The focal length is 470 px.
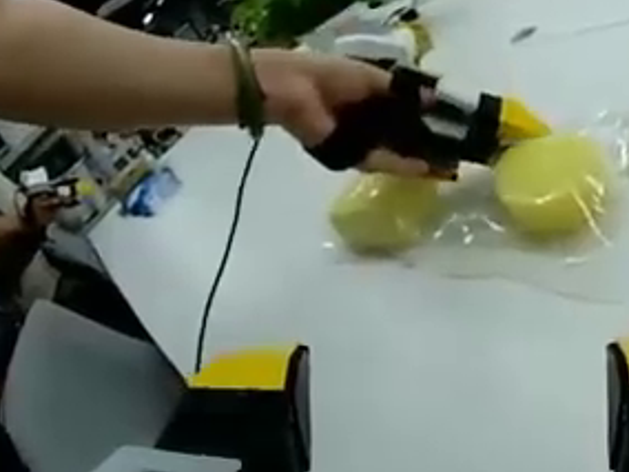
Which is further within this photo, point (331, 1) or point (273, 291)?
point (331, 1)

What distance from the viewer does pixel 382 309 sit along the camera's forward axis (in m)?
0.358

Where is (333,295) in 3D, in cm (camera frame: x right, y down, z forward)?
(1.5, 5.3, 41.5)

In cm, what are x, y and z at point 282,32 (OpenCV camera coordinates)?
(-8.3, -41.1, 90.8)

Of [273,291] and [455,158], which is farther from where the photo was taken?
[273,291]

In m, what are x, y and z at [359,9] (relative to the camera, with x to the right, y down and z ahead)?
(0.073, -0.437, 0.838)

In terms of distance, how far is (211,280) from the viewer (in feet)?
2.038

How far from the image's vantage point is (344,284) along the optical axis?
0.416 meters

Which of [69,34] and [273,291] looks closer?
[69,34]

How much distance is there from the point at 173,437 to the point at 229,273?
0.520 meters

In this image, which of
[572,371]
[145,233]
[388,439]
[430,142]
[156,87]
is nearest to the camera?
[572,371]

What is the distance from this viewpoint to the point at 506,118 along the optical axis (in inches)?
12.52

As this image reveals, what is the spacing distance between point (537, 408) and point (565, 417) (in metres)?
0.018

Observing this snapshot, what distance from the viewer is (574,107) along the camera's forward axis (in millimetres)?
367

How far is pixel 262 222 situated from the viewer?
0.649 meters

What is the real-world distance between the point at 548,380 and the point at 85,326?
516 millimetres

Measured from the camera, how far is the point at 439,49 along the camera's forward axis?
73.0 centimetres

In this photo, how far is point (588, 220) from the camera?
26.5 cm

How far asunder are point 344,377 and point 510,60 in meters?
0.438

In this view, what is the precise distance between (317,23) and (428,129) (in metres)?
0.634

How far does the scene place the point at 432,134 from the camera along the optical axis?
33.5 centimetres

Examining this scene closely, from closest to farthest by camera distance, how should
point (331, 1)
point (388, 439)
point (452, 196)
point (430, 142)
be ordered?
point (388, 439) < point (430, 142) < point (452, 196) < point (331, 1)

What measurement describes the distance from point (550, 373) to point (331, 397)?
158 millimetres
